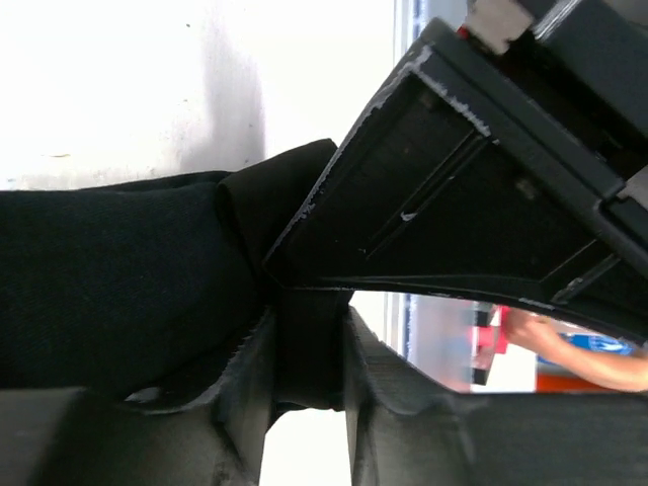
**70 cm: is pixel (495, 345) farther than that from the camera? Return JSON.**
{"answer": true}

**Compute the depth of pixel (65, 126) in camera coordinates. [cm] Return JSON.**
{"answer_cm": 8.9}

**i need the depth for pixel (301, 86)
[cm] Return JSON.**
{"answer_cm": 17.9}

